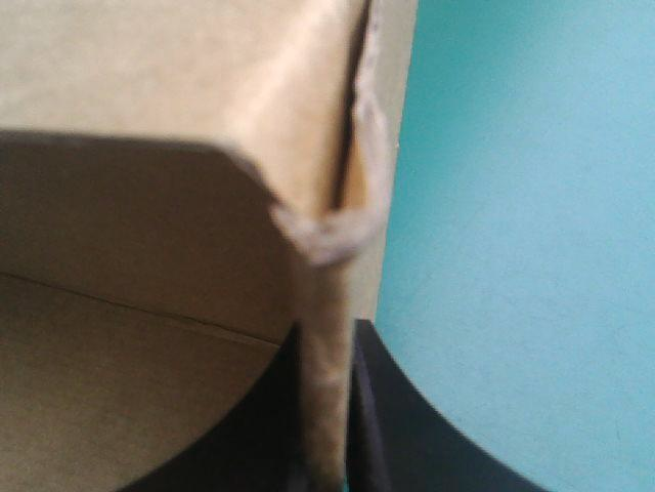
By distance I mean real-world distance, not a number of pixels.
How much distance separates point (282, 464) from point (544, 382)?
19.3cm

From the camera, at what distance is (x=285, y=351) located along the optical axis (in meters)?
0.100

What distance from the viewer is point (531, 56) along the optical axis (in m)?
0.313

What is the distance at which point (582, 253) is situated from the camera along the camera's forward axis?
0.250 meters

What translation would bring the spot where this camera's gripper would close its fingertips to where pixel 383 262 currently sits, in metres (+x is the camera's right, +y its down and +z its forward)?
(0.028, -0.011, 0.136)

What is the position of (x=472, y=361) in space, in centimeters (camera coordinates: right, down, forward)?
(6.7, 6.3, 23.2)

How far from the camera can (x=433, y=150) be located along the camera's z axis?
11.34 inches

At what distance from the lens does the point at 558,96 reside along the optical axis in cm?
29.7

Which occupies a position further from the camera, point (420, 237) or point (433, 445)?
point (420, 237)

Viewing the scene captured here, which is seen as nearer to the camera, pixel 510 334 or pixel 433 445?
pixel 433 445

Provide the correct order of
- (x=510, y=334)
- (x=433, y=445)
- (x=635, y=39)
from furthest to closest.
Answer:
1. (x=635, y=39)
2. (x=510, y=334)
3. (x=433, y=445)

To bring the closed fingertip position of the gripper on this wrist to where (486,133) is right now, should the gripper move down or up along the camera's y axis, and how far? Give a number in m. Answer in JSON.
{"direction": "up", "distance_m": 0.083}

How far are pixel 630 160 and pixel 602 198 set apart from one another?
3.0cm

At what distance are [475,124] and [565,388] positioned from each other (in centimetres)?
14.8

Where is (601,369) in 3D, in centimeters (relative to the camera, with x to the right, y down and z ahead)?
(12.1, 6.5, 22.5)

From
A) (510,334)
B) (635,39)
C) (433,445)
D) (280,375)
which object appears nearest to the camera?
(433,445)

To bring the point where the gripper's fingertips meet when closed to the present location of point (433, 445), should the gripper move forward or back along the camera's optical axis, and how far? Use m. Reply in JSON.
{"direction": "back", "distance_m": 0.052}

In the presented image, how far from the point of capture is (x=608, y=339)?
230 mm

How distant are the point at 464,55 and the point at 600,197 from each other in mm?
120

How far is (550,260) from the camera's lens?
0.250 meters

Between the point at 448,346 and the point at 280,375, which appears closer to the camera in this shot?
the point at 280,375

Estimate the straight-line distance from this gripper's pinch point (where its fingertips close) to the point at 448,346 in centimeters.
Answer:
12.9

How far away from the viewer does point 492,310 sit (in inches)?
9.52

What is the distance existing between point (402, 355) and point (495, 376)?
0.042 metres

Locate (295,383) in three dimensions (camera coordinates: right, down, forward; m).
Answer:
(-0.005, 0.028, 0.089)

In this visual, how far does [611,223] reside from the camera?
0.256 m

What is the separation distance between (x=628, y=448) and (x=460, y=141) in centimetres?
16.7
